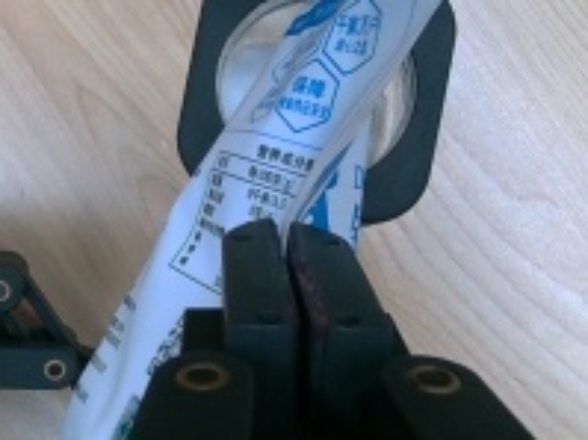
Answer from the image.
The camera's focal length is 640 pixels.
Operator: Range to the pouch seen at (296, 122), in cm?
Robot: 12.4 cm
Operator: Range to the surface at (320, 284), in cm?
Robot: 8.9 cm
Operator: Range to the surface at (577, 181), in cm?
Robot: 27.5 cm
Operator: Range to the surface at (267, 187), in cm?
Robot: 12.7 cm
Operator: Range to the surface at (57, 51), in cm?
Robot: 26.4 cm
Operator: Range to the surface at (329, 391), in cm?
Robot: 8.0 cm
